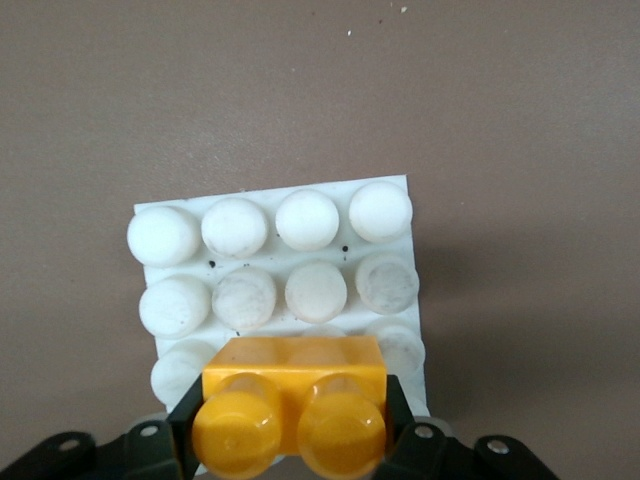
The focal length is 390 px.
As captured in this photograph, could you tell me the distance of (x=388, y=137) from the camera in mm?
184

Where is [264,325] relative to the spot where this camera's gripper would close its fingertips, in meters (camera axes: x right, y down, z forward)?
(-0.018, -0.024, 0.021)

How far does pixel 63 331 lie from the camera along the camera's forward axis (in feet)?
0.624

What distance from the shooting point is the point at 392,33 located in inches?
7.05

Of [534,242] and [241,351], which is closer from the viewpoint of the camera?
[241,351]

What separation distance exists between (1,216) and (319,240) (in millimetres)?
153

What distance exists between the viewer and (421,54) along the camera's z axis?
0.180m

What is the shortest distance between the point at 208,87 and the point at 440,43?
11.0cm

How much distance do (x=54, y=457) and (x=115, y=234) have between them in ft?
0.365

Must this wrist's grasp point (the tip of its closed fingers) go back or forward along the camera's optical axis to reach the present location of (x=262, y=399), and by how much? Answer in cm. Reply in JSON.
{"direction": "back", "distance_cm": 4.6}

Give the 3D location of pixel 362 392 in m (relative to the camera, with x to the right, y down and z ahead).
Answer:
(0.013, 0.047, 0.124)

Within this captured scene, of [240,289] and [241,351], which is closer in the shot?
[241,351]

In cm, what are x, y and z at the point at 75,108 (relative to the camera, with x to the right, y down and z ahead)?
(-11.6, -6.3, 17.9)

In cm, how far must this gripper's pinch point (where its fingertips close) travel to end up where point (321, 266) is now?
5.4

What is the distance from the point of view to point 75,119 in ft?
0.590

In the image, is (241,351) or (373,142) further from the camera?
(373,142)

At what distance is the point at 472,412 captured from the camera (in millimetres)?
198

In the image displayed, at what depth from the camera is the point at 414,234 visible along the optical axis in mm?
189

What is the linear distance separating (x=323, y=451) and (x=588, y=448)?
0.170 meters

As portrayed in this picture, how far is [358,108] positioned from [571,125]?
10.3cm

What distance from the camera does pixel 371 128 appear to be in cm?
18.4

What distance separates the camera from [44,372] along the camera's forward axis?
0.192 meters

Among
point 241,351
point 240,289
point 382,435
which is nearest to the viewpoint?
point 382,435

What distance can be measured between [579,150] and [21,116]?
26.5cm

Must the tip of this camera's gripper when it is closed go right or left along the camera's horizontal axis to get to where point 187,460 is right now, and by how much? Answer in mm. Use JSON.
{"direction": "left", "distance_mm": 33}

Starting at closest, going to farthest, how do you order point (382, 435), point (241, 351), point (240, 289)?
point (382, 435), point (241, 351), point (240, 289)

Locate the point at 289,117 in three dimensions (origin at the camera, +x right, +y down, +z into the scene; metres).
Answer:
(-0.016, -0.060, 0.182)
